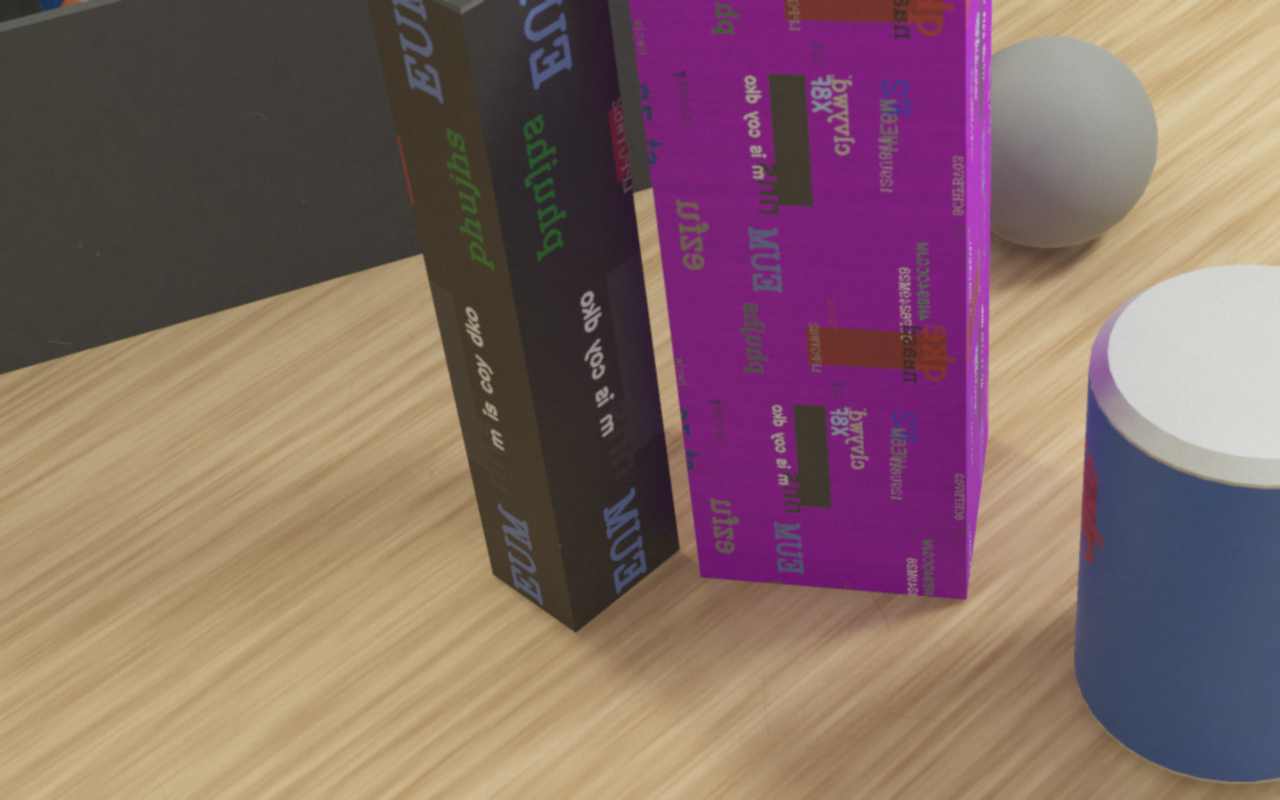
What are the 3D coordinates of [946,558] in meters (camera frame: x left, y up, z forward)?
(-0.082, -0.042, 0.561)

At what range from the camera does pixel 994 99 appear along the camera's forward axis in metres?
0.64

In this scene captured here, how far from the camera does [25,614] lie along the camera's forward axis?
60.5 cm

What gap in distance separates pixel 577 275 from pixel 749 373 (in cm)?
5.3

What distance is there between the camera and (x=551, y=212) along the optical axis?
1.620 ft

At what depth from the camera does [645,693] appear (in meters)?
0.56

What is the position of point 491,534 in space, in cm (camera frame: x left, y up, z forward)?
(4.1, -3.7, 58.1)

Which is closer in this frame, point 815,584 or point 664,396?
point 815,584

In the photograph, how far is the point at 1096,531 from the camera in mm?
493

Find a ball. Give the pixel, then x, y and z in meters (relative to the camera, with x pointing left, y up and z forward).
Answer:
(1066, 141), at (-0.129, 0.078, 0.633)

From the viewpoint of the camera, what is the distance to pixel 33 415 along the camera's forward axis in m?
0.67

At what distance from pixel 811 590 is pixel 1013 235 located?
5.86 inches

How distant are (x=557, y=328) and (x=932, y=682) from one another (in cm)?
13.8

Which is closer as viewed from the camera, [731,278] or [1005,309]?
[731,278]

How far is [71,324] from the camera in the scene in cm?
68.5

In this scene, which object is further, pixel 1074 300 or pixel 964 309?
pixel 1074 300

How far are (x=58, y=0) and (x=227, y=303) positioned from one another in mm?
157

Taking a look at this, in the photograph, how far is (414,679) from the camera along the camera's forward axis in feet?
1.87
